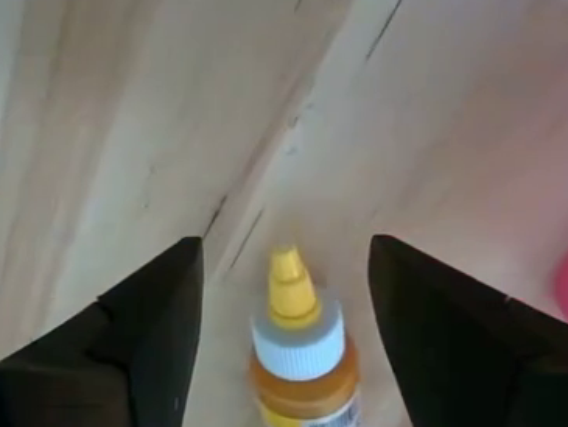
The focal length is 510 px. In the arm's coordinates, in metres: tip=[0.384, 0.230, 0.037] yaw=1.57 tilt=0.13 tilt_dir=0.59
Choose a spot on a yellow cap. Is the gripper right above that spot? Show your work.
Yellow cap: at (293, 295)
Spot straight below the gripper: (276, 174)
Gap right in the picture ≈ 0.003 m
Gap up in the picture ≈ -0.027 m
Picture right, in the arm's axes = (cos(yaw), sin(yaw)) = (cos(1.57), sin(1.57)) = (0.001, 1.000)
Picture up, in the arm's axes = (-sin(yaw), cos(yaw)) = (-1.000, 0.001)
Move = gap right * picture right + gap up * picture up = 0.003 * (0.001, 1.000) + (-0.027) * (-1.000, 0.001) = (0.027, 0.003) m
Target = tip + move = (0.384, 0.230) + (0.027, 0.003) = (0.411, 0.233) m
Length of the move = sqrt(0.027^2 + 0.003^2) = 0.027 m
Lined up (within 0.02 m)? 0.027 >= 0.02, so no
